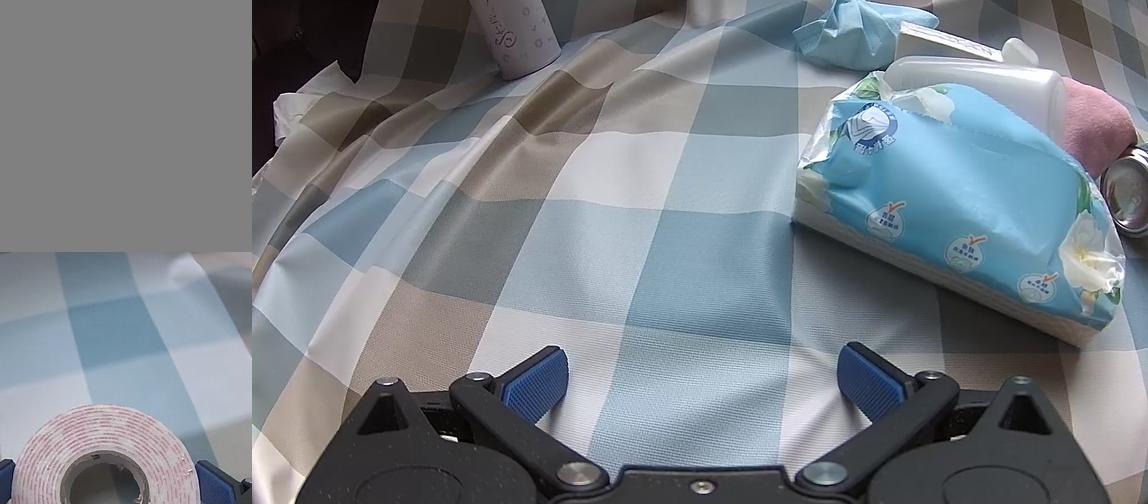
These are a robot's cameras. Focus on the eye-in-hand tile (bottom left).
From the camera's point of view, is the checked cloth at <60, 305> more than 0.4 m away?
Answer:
No
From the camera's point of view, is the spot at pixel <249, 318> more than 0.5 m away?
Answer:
No
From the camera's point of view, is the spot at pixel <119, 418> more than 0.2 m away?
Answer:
No
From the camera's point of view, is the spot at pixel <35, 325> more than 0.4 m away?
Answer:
No
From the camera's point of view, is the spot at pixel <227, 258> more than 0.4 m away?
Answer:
No
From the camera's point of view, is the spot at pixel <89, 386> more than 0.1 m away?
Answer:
Yes
